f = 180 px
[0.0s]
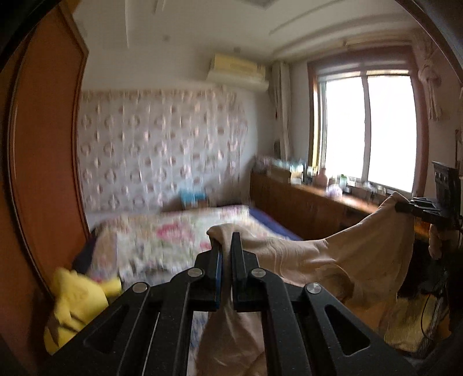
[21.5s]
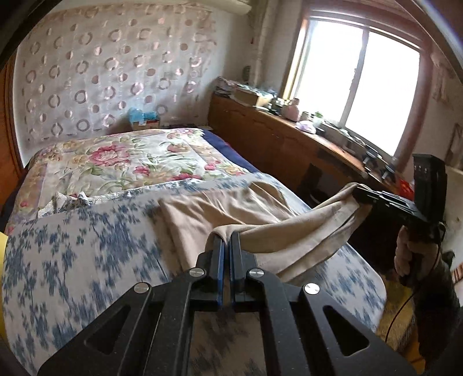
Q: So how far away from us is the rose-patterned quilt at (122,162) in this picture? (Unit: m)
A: about 0.84 meters
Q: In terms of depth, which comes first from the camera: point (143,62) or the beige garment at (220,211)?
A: the beige garment at (220,211)
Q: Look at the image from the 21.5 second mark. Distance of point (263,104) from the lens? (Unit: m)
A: about 1.62 meters
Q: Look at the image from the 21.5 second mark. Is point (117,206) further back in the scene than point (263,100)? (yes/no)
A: no
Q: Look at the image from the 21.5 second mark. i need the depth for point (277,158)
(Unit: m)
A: about 1.53 meters
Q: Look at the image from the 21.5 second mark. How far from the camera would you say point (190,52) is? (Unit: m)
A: about 1.47 meters
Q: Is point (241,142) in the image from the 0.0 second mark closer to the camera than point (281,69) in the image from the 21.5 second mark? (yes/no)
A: no
